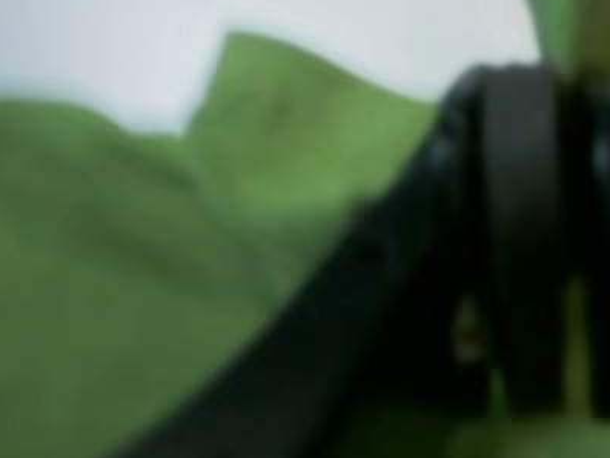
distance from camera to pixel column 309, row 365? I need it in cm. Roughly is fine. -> 7
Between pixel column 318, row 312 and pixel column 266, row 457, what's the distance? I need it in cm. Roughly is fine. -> 2
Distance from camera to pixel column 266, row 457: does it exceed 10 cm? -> no
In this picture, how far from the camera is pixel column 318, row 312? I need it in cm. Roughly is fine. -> 8
